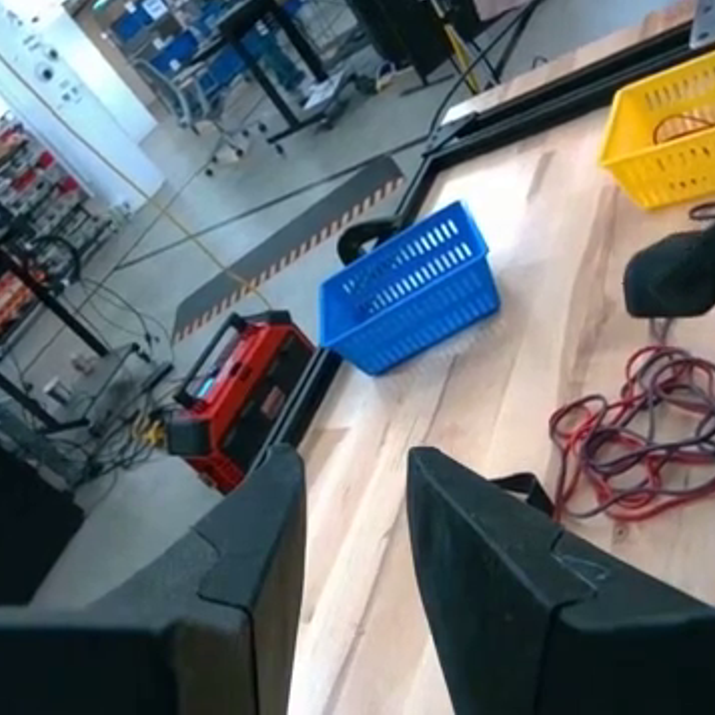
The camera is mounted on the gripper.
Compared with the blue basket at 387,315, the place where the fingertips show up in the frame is lower.
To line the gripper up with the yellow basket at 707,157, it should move 265 millimetres right and 36 millimetres up.
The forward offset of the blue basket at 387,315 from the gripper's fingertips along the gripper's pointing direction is 395 millimetres.
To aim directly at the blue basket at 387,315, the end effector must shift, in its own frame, down.
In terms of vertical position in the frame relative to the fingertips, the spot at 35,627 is further down.
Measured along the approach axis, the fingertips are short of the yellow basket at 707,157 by 359 millimetres.
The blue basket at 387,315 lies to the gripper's right.
